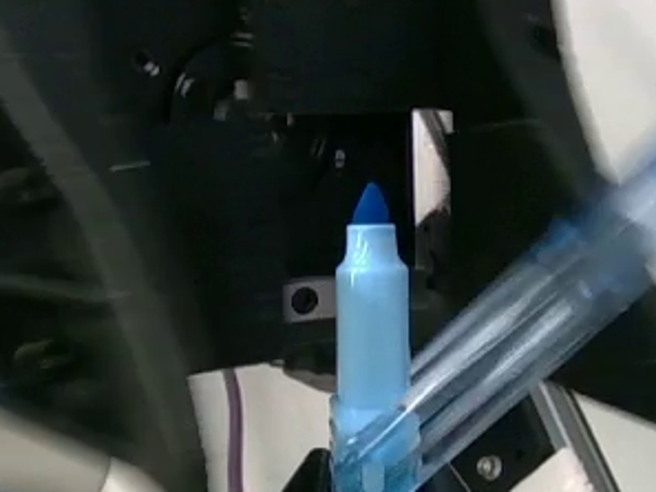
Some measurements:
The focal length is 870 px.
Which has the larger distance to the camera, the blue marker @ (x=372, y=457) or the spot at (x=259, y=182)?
The spot at (x=259, y=182)

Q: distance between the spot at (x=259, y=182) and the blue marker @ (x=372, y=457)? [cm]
Roughly 8.1 cm

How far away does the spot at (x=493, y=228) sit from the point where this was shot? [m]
Roughly 0.174 m

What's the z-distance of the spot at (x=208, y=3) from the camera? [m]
Roughly 0.175 m

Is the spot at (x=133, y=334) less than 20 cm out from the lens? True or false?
True

